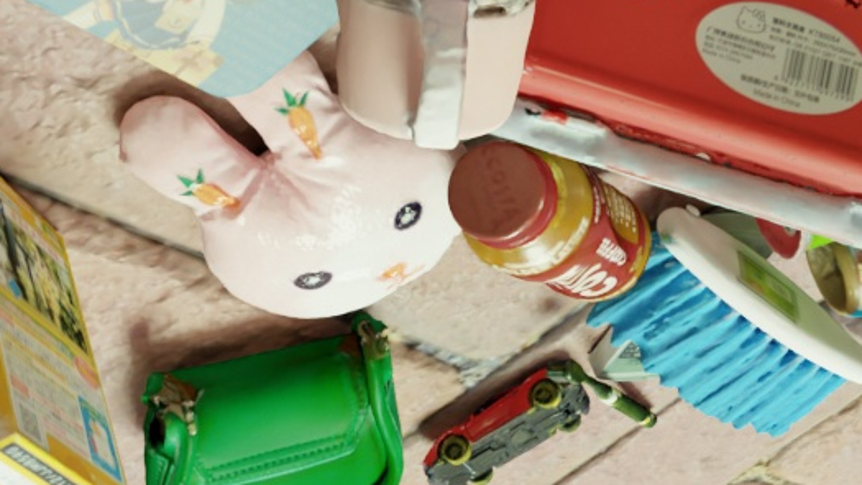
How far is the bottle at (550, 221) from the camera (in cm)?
65.9
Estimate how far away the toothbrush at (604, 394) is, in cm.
88.7
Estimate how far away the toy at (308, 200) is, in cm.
62.7
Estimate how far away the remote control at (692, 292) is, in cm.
85.2
